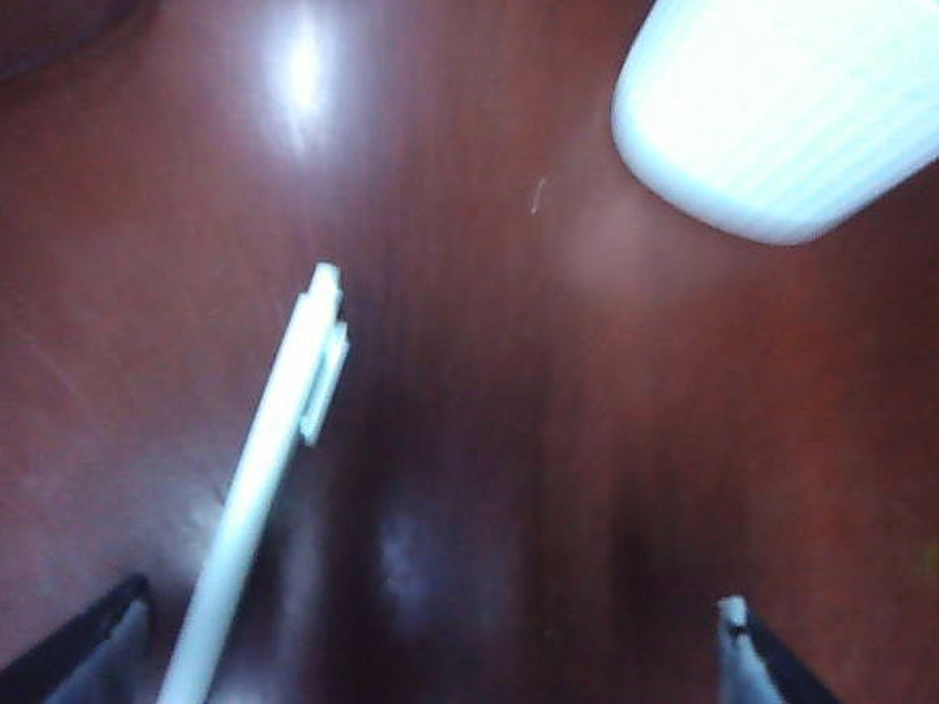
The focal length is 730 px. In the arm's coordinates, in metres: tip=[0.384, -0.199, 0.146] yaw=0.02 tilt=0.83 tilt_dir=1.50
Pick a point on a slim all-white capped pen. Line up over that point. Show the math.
Slim all-white capped pen: at (262, 481)
Going straight down, the gripper lands at: (426, 589)
Gap right in the picture ≈ -0.041 m
Gap up in the picture ≈ 0.024 m
Picture right, in the arm's axes = (cos(yaw), sin(yaw)) = (cos(0.02), sin(0.02)) = (1.000, 0.020)
Picture up, in the arm's axes = (-sin(yaw), cos(yaw)) = (-0.020, 1.000)
Move = gap right × picture right + gap up × picture up = -0.041 × (1.000, 0.020) + 0.024 × (-0.020, 1.000) = (-0.041, 0.023) m
Target = tip + move = (0.384, -0.199) + (-0.041, 0.023) = (0.343, -0.176) m
Distance to move = √((-0.041)² + 0.023²) = 0.047 m
Lined up to begin with (within 0.02 m)? 0.047 ≥ 0.02, so no
